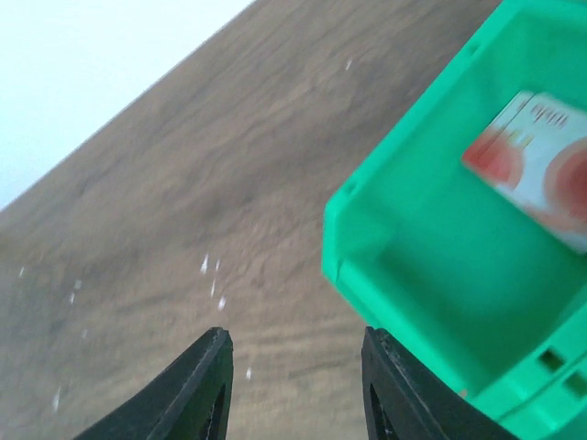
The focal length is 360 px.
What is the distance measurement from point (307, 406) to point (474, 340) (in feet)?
0.41

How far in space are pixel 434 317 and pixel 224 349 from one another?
0.563ft

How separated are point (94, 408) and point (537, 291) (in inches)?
16.97

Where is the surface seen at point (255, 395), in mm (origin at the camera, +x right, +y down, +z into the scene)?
(-29, 139, 281)

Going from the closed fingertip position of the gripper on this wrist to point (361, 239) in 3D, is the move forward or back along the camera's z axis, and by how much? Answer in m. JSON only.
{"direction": "forward", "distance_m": 0.124}

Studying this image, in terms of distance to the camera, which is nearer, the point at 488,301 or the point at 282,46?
the point at 488,301

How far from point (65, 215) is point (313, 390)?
1.549 feet

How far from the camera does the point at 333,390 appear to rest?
0.25m

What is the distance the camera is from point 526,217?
0.681 feet

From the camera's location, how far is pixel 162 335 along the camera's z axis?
1.165 ft

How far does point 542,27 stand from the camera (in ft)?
0.53

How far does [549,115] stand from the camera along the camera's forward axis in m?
0.20

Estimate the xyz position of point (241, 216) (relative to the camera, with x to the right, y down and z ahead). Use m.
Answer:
(-0.047, -0.003, 0.337)

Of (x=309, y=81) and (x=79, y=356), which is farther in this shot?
(x=79, y=356)

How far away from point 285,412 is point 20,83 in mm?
504

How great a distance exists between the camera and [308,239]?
29.1 centimetres

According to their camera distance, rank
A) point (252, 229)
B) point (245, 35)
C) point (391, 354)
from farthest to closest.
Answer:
point (245, 35) > point (252, 229) > point (391, 354)

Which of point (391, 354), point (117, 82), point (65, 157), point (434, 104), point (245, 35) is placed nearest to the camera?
point (391, 354)

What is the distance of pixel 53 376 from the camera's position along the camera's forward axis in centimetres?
44.4

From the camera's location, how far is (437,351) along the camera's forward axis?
0.18m

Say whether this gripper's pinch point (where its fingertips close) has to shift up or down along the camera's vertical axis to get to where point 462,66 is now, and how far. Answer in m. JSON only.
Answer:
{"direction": "up", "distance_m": 0.110}

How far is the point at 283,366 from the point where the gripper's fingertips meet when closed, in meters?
0.20

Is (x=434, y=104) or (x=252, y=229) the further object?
(x=252, y=229)

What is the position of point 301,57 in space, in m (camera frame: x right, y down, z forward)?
(0.009, -0.159, 0.348)

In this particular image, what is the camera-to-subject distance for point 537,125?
0.676ft

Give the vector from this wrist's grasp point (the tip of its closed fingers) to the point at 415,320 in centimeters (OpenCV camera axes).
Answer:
(6.8, 2.2, 10.5)

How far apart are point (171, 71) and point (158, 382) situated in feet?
1.61
